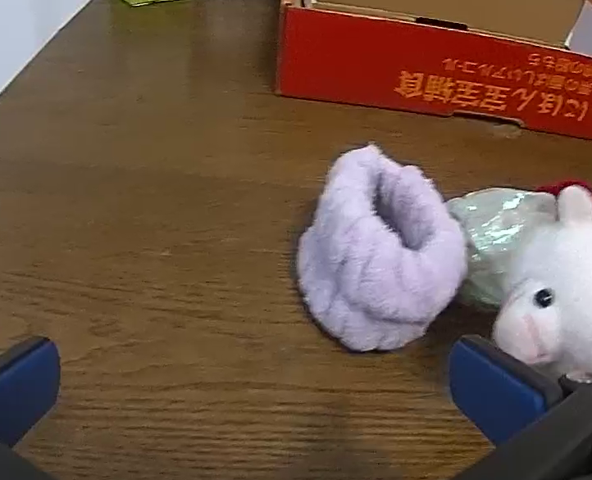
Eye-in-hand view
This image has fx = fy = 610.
Query: what is distance of the red cardboard box seen at <472, 53> to the camera
Report lengths in m. A rough figure will do.
Result: 0.41 m.
Query: Depth reading at the fluffy lilac cuff seen at <382, 260> (m)? A rough figure will do.
Result: 0.24 m.
Query: Checking: how far is the spot at <158, 165> from my camera right now (m)? A rough figure will do.
Result: 0.36 m.
Query: The spot at <193, 215> or the spot at <589, 323>, which one's closer?
Result: The spot at <589, 323>.
Query: At what distance from the camera does the spot at <468, 326> appear (m)? A rough figure will do.
Result: 0.29 m.
Query: Could you estimate how far the spot at <280, 468> is from the camera (m)? A rough figure will do.
Result: 0.22 m.
Query: Give me the depth of the spot at <165, 449>. Report lengths in m. A rough figure will do.
Result: 0.22 m.
Query: What is the depth value of the spot at <416, 320> (m)? A rough figure will do.
Result: 0.24 m.
